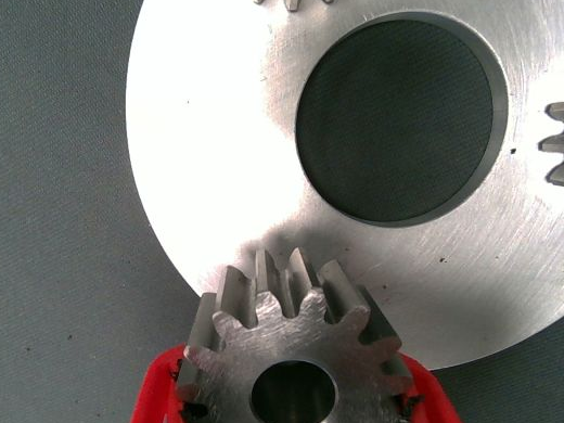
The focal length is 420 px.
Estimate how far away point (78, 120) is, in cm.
11.3
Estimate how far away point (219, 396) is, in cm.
7.5
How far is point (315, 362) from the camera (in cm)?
7.3
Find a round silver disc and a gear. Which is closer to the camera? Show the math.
Round silver disc: pixel (469, 279), depth ≈ 11.3 cm
Gear: pixel (305, 357), depth ≈ 7.3 cm
Comparison: 7.3 < 11.3
Closer to the camera: gear
